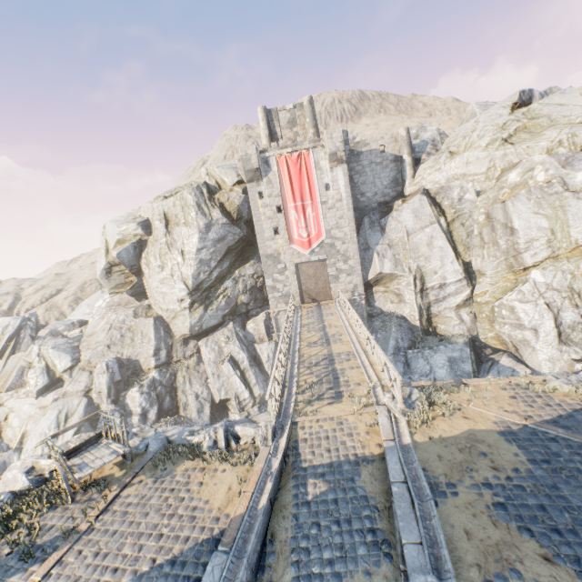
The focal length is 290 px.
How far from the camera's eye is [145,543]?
6633mm

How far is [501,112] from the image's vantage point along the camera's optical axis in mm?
25422

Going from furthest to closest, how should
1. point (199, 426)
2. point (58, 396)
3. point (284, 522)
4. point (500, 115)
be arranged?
point (58, 396) → point (500, 115) → point (199, 426) → point (284, 522)

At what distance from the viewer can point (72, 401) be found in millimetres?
25938

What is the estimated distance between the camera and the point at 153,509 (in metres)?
7.52

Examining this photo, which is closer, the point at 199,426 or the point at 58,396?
the point at 199,426

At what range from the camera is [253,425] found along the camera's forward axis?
9.99 metres

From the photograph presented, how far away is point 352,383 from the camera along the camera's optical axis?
11.8m

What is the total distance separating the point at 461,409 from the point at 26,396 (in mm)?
35474

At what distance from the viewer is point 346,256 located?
88.3 feet

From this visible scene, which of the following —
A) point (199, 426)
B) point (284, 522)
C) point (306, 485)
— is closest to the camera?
point (284, 522)

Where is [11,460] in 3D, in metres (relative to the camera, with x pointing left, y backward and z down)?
(22.66, -23.58, 13.74)

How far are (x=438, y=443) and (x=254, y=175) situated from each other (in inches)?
946

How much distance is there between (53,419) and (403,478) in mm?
29262

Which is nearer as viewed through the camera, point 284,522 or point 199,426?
point 284,522

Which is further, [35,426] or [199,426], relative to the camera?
[35,426]

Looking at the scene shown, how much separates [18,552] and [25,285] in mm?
69393

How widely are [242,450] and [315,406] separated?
2.93 metres

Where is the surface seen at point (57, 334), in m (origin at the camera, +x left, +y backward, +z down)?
(25.37, -31.66, 4.70)

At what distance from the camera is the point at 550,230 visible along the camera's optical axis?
18750mm

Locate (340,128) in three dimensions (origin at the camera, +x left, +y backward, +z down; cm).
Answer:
(-419, -2459, -1372)

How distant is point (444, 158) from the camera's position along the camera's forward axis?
25750mm

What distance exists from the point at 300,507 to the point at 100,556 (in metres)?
4.61
